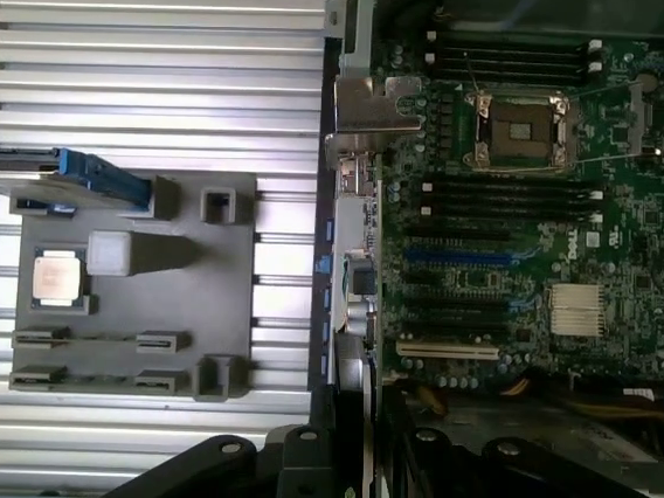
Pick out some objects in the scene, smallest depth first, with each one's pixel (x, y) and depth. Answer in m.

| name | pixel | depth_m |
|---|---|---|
| white plastic cube | [109, 251] | 0.288 |
| CPU processor chip | [59, 277] | 0.414 |

